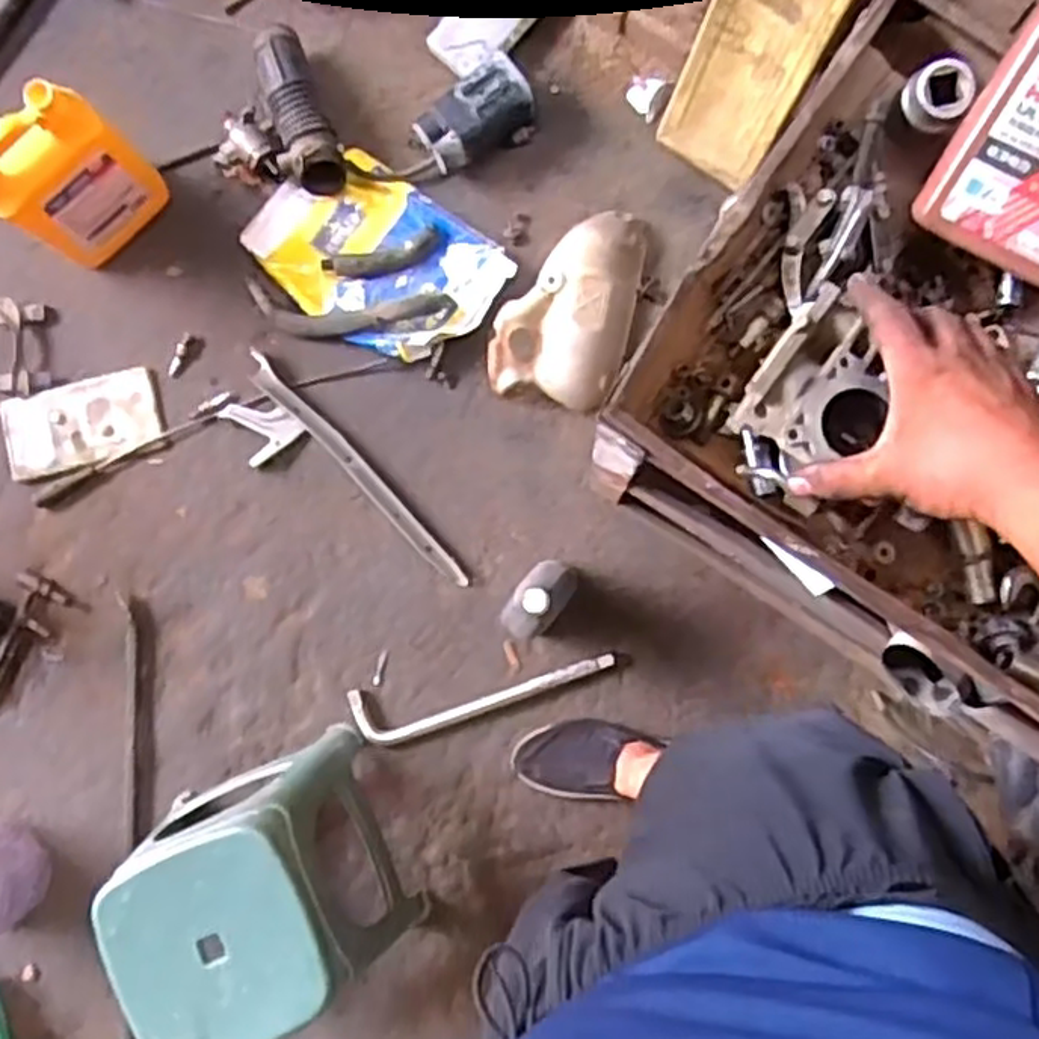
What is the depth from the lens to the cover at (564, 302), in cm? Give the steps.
Edges: (615, 210), (559, 405)
Real span parallel to the image plane: about 29.6 cm
Span in the image = sqrt((615 - 559)^2 + (405 - 210)^2) = 203 px
Focal length: about 940 px
Depth = focal length * real span / span in the image = 940 * 29.6 / 203 = 137.1 cm
